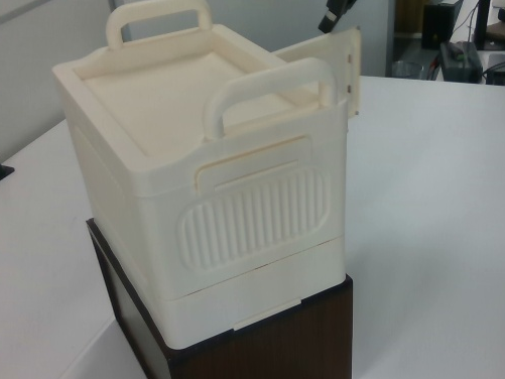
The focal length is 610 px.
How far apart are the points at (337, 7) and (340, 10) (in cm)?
1.3
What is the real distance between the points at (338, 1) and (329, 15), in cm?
5.1
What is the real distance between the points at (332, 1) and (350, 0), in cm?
3.0
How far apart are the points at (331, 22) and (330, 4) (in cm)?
3.9
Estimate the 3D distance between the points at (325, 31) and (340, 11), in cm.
5.9
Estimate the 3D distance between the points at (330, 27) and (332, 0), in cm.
6.3
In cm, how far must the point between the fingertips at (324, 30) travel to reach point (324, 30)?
0.7
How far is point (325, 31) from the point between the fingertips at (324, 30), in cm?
0.8
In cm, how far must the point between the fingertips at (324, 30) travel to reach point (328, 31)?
1.1
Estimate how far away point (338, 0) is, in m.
0.948
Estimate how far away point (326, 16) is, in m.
1.003
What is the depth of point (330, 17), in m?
1.003
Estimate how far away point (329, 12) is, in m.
0.998
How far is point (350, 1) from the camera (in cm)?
97.4
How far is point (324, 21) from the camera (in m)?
1.008
